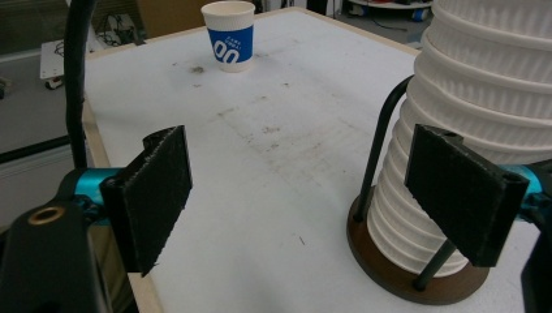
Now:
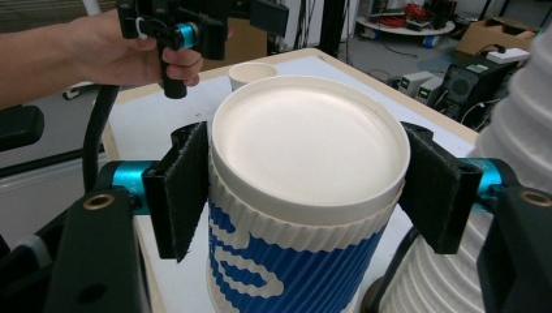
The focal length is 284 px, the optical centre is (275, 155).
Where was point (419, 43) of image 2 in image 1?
[409, 18]
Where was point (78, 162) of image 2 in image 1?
[67, 148]
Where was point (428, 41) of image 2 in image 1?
[418, 14]
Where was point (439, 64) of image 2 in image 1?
hidden
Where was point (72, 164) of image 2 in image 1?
[60, 151]
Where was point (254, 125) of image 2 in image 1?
out of view
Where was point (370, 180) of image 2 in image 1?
out of view
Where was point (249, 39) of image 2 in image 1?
hidden
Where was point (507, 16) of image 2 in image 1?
out of view
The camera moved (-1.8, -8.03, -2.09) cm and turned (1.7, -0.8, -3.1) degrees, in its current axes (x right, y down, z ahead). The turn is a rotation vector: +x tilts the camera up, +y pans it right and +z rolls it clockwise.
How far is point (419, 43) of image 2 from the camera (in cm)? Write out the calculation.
Match in image 1: (409, 18)
Lens distortion: small
Without the rotation = (409, 18) rotated by (-1.7, 0.8, 3.1) degrees = (419, 35)
Parallax in y = 35 - 43 = -8 px, too small to triangulate
Estimated depth: about 270.6 cm
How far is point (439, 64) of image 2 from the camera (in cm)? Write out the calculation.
Match in image 1: hidden, so can't triangulate
Estimated depth: about 233.7 cm
